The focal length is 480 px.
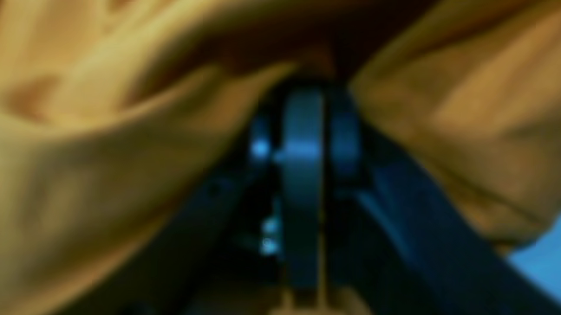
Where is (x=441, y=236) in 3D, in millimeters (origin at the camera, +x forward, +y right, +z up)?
(69, 24, -12)

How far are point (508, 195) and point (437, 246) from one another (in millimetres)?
44

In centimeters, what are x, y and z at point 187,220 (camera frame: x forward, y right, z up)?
(8.0, -1.5, -1.0)

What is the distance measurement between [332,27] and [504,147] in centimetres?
4.6

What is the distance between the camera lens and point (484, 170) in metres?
0.10

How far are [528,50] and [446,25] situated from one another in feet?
0.06

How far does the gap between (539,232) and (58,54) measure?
0.13 meters

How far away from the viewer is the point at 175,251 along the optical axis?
0.236 feet

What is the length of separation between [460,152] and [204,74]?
0.198 feet

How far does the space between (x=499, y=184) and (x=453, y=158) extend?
1.1cm

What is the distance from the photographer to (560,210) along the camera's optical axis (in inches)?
4.17

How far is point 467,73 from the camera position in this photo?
0.10 m

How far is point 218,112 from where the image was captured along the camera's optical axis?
0.364 feet

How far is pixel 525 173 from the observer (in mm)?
100

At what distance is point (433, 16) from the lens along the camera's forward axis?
10.2cm

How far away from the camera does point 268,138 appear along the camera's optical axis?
9.5 centimetres

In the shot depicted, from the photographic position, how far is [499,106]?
0.10 m

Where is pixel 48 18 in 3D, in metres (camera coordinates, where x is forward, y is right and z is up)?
(0.136, -0.064, 0.039)
